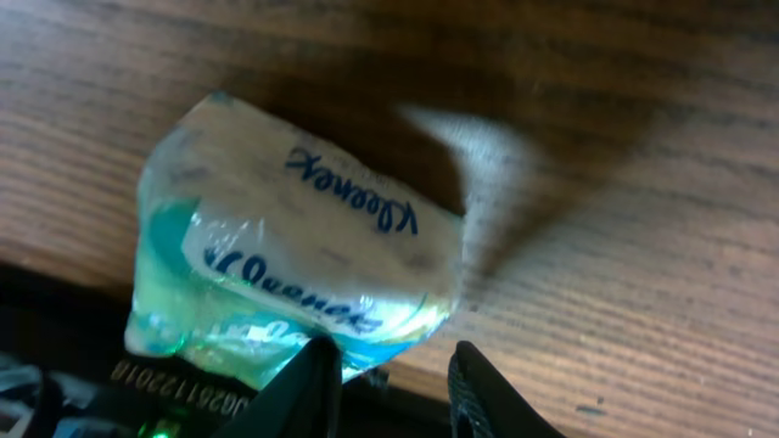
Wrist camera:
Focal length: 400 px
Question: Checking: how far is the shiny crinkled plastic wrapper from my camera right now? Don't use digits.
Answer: seven centimetres

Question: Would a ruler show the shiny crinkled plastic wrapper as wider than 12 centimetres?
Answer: no

